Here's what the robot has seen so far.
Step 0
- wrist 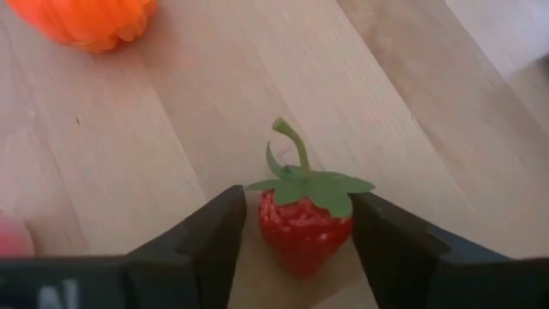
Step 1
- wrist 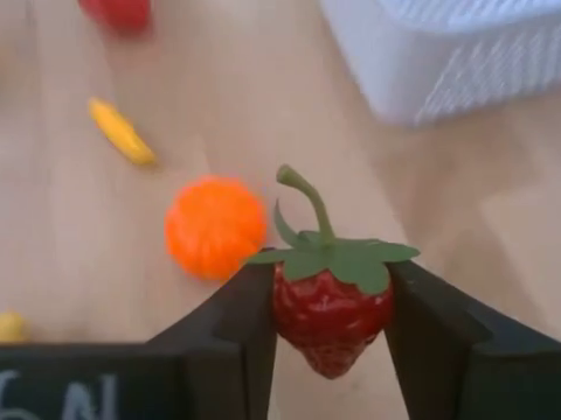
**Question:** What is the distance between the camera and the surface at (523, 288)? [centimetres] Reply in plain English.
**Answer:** It's roughly 19.9 cm from the lens.

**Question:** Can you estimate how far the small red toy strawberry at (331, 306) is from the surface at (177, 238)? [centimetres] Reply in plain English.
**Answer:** Somewhere around 12.0 cm.

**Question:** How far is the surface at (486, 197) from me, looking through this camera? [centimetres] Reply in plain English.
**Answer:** Its depth is about 22.1 cm.

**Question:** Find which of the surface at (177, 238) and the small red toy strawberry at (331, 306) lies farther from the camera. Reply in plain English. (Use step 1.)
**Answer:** The more distant is the surface at (177, 238).

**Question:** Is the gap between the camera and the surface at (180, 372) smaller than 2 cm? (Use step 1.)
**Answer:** No.

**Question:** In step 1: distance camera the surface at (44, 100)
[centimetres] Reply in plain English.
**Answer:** 26.3 cm or so.

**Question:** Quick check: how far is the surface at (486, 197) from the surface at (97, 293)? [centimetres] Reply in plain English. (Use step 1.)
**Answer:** Estimated: 22.9 cm.

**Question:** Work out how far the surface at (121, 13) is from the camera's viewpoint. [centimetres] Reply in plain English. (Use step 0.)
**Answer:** Its depth is about 10.1 cm.

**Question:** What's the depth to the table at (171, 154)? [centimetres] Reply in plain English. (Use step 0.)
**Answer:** Roughly 11.5 cm.

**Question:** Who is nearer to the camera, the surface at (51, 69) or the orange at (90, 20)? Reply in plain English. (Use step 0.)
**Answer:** The orange at (90, 20) is nearer.

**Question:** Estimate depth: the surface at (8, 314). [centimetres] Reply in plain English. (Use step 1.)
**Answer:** Close to 18.7 cm.

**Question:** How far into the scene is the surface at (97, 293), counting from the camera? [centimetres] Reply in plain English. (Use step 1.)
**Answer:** I'd say 20.9 cm.

